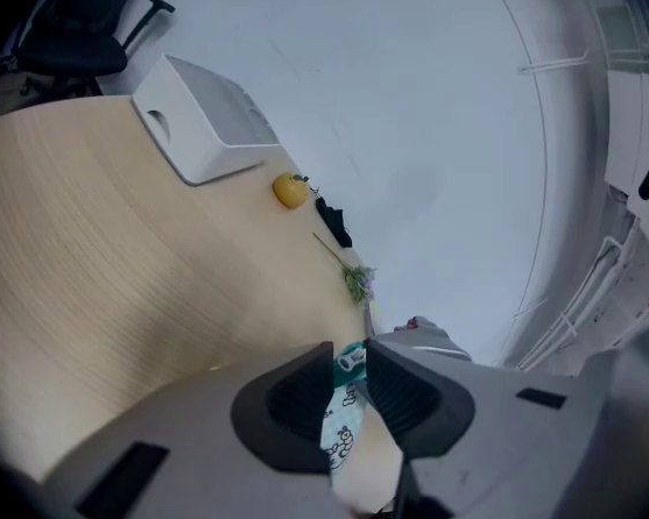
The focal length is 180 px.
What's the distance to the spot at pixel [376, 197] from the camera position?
The depth is 77.3cm.
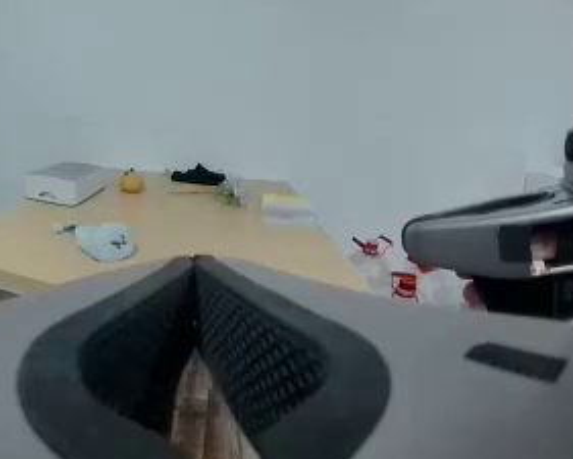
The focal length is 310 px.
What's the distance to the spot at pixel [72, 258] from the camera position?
The depth is 59.6cm.
